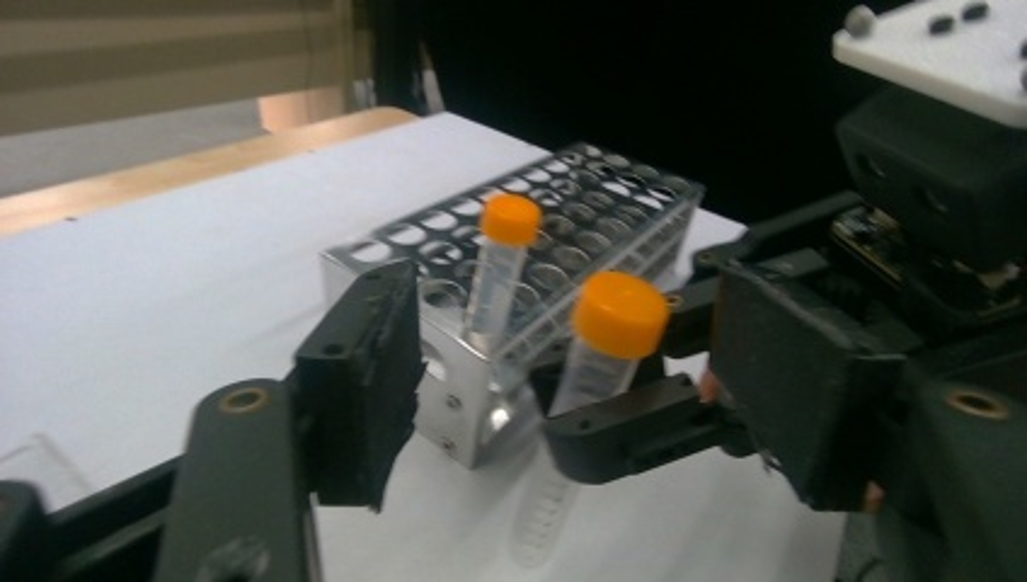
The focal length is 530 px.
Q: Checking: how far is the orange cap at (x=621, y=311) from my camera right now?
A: 116 millimetres
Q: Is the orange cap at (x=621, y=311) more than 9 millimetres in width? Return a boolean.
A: true
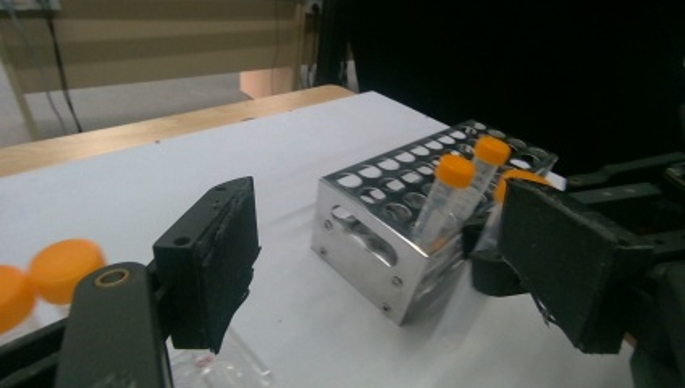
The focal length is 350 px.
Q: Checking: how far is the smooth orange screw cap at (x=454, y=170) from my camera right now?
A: 196 millimetres
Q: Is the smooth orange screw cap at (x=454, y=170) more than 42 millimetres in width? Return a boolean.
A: false
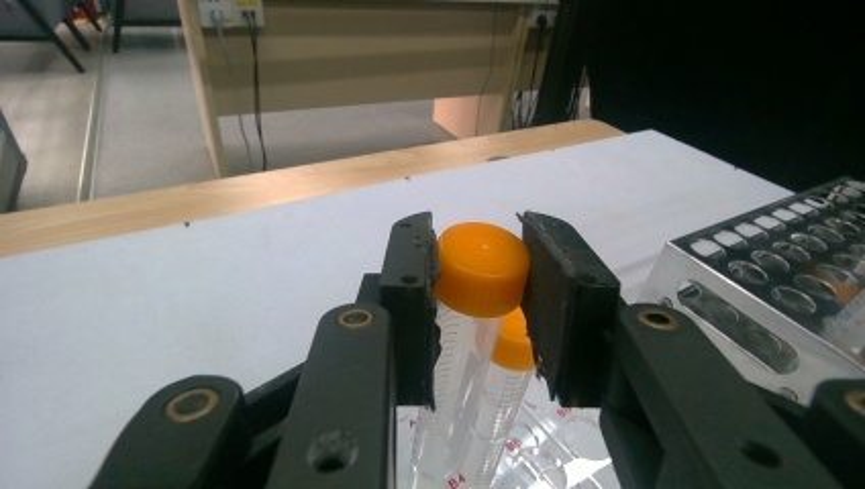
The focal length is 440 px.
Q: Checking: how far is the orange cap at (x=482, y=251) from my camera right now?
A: 102 millimetres
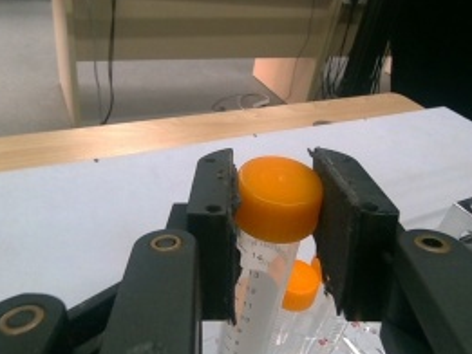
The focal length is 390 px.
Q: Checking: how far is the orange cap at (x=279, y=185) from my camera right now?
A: 101 millimetres
